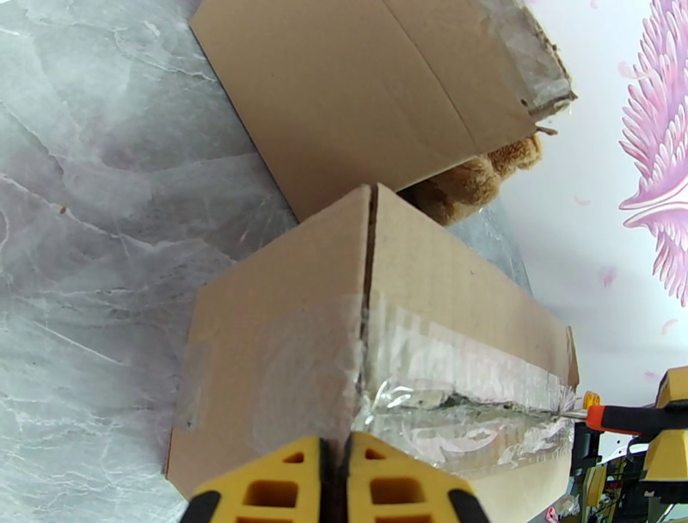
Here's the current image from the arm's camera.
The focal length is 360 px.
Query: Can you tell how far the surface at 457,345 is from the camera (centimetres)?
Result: about 11.9cm
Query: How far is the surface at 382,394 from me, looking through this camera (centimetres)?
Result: about 9.1cm
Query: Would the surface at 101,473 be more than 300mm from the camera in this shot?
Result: no
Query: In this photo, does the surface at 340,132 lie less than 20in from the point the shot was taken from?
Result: yes
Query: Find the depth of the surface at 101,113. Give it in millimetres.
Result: about 195mm
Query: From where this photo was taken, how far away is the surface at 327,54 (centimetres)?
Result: about 19.7cm
